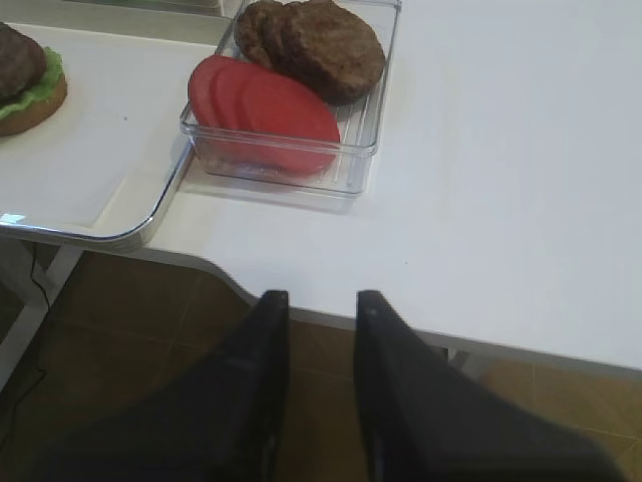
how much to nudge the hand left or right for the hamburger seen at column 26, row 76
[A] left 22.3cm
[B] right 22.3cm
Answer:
[A] left 22.3cm
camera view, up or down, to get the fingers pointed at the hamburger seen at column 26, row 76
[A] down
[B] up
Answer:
[B] up
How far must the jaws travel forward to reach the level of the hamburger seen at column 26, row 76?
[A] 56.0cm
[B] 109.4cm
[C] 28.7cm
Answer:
[C] 28.7cm
